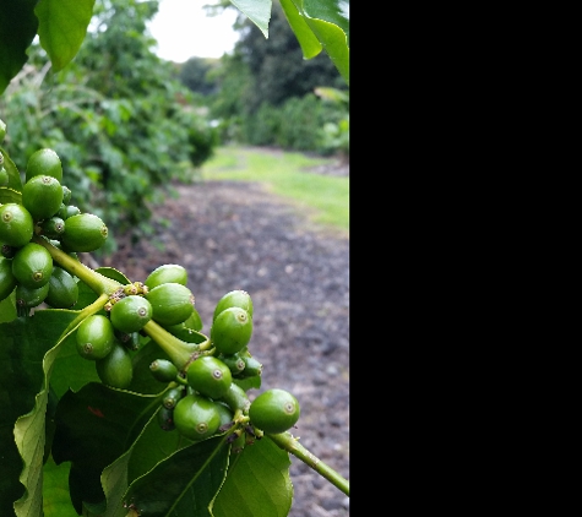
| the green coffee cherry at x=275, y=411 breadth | 13 mm |
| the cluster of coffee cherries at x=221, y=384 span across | 43 mm |
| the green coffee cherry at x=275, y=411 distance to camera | 294 mm |
